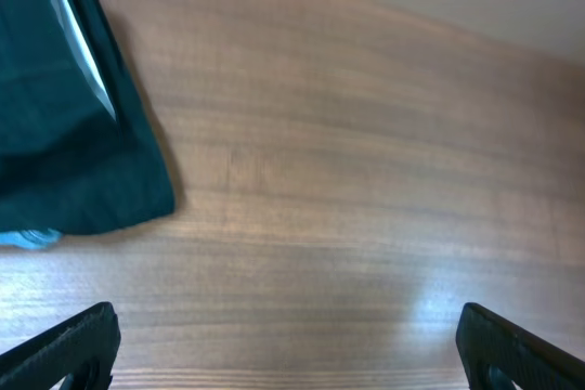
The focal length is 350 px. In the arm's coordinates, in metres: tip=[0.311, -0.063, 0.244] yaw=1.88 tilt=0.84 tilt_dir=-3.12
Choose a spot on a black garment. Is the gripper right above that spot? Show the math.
Black garment: pixel (53, 167)
Going straight down, the gripper lands at: (205, 320)
Error right in the picture: about -0.132 m
Error up in the picture: about 0.113 m
Picture right, in the arm's axes = (cos(yaw), sin(yaw)) = (cos(1.88), sin(1.88)) = (-0.304, 0.953)
Picture up, in the arm's axes = (-sin(yaw), cos(yaw)) = (-0.953, -0.304)
Move = error right * picture right + error up * picture up = -0.132 * (-0.304, 0.953) + 0.113 * (-0.953, -0.304) = (-0.068, -0.160) m
Target = tip + move = (0.311, -0.063) + (-0.068, -0.160) = (0.243, -0.223) m
Distance to move = sqrt((-0.068)^2 + (-0.160)^2) = 0.174 m
Lined up (within 0.02 m)? 0.174 >= 0.02, so no
